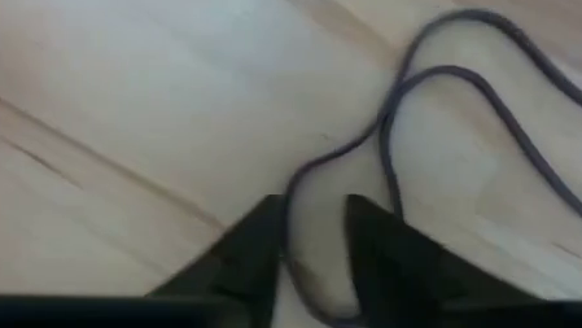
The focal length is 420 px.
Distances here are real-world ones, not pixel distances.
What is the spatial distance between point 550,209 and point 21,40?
0.141 meters

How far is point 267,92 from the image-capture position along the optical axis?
0.105m

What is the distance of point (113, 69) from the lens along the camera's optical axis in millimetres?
105

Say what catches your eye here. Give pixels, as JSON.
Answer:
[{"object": "thin rubber band", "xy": [510, 122]}]

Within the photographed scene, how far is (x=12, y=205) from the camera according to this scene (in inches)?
4.31

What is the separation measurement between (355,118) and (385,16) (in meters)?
0.026

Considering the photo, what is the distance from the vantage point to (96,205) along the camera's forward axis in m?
0.109

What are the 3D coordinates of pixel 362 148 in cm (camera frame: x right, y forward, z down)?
(1.8, 10.7, -0.4)

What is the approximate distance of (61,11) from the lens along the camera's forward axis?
103mm

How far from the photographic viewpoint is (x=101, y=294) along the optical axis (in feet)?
0.367

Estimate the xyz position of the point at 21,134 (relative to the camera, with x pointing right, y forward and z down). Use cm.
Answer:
(-7.1, 10.7, -0.8)

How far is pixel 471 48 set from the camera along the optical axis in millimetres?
104

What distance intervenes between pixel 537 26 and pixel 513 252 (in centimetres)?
5.6

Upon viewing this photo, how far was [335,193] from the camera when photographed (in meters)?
0.109

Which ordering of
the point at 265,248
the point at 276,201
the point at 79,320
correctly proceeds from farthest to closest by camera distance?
the point at 276,201 > the point at 265,248 > the point at 79,320

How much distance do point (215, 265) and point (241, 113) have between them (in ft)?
0.157

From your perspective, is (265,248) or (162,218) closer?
(265,248)

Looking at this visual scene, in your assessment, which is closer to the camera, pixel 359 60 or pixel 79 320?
pixel 79 320
